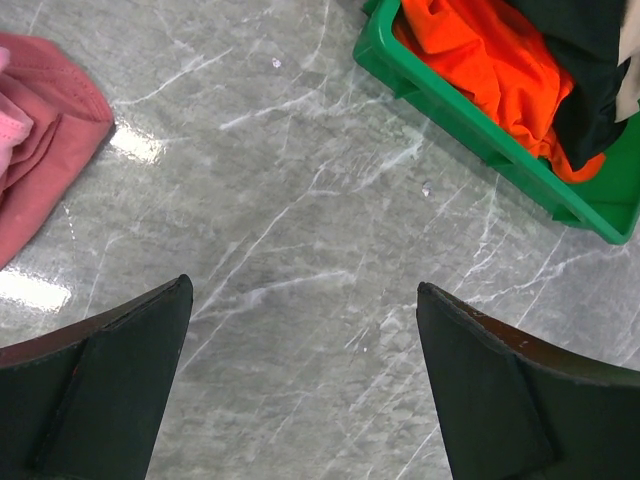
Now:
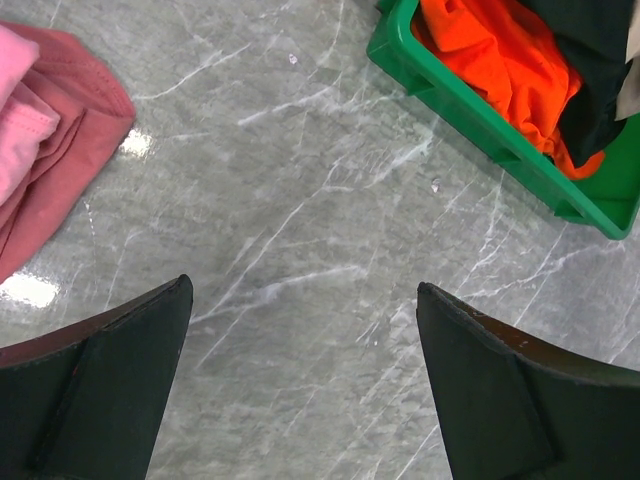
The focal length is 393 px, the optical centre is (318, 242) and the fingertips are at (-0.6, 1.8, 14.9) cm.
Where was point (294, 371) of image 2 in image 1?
[280, 377]
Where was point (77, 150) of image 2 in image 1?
[54, 155]
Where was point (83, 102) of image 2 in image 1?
[59, 107]
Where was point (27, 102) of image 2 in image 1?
[1, 108]
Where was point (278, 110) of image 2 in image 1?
[261, 114]
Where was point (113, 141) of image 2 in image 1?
[90, 146]
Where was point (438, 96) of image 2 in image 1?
[427, 99]
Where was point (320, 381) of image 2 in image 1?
[307, 387]
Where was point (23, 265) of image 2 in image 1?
[2, 269]
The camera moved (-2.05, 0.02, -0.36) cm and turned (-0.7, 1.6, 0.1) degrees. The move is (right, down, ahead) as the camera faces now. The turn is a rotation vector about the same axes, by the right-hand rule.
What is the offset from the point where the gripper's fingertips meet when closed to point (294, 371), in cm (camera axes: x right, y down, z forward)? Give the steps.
Same point in image 1: (280, 377)
Lens distortion: small
With the camera's turn undone = (280, 377) rotated by (0.7, -1.6, -0.1) degrees = (269, 372)
Parallax in x = 269 - 294 = -25 px
Pixels from centre = 269 - 318 = -49 px
Depth = (focal length * move right - pixels from centre * move ahead) / parallax = (393 * (-2.05) - (-49) * (-0.36)) / (-25) = (-805.65 - 17.64) / (-25) = -823.29 / (-25) = 32.9 cm
Right of the camera = (x - centre x) * depth / focal length = (294 - 318) * 32.9 / 393 = -2.0 cm
Down from the camera = (y - centre y) * depth / focal length = (371 - 242) * 32.9 / 393 = 10.8 cm
From the fingertips = (right, down, depth) - fingertips = (-2.0, 10.8, 32.9) - (-0.6, 1.8, 14.9) = (-1.4, 9.0, 18.0) cm
Between the fingers? no
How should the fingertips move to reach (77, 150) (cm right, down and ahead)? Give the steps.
Same point in image 1: (54, 155)
Lens distortion: small
With the camera's turn undone = (54, 155) rotated by (0.7, -1.6, -0.1) degrees = (37, 149)
Parallax in x = 37 - 77 = -40 px
Pixels from centre = 37 - 318 = -281 px
Depth = (focal length * move right - pixels from centre * move ahead) / parallax = (393 * (-2.05) - (-281) * (-0.36)) / (-40) = (-805.65 - 101.16) / (-40) = -906.81 / (-40) = 22.7 cm
Right of the camera ≈ -14.1 cm
Down from the camera ≈ -5.4 cm
From the fingertips = (right, down, depth) - fingertips = (-14.1, -5.4, 22.7) - (-0.6, 1.8, 14.9) = (-13.5, -7.2, 7.8) cm
Between the fingers? no
